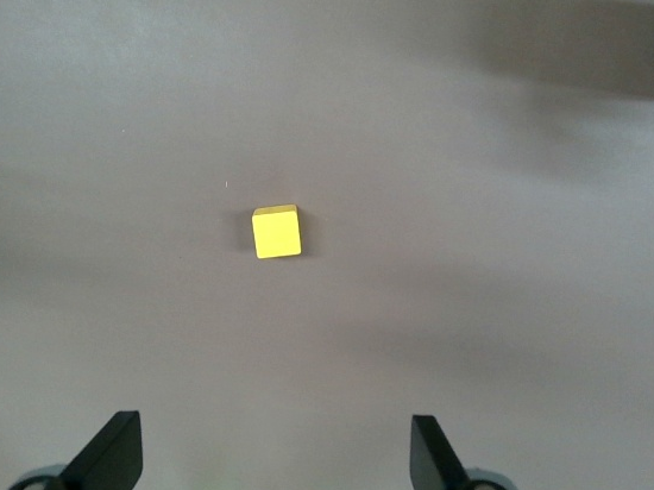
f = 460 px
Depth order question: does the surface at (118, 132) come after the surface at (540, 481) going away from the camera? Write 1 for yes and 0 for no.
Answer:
0
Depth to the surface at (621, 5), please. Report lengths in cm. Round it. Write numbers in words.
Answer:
Fifty-one centimetres
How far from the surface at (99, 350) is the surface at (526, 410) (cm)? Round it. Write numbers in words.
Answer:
Fifty-eight centimetres
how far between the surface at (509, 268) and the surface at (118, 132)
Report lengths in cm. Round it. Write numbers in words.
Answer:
Fifty centimetres
